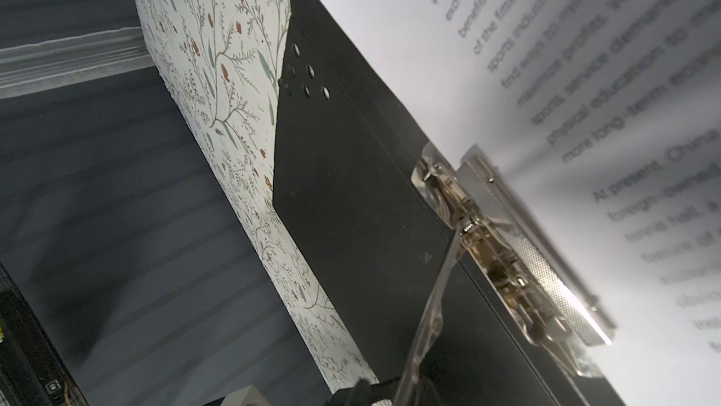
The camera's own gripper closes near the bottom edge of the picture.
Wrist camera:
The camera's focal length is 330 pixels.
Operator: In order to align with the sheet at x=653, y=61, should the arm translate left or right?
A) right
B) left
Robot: A
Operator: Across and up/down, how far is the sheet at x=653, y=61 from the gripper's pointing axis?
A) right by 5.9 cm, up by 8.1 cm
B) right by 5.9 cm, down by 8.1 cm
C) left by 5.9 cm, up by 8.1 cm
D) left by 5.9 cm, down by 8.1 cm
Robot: A
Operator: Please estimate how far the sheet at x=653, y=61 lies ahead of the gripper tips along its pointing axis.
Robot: 1.8 cm
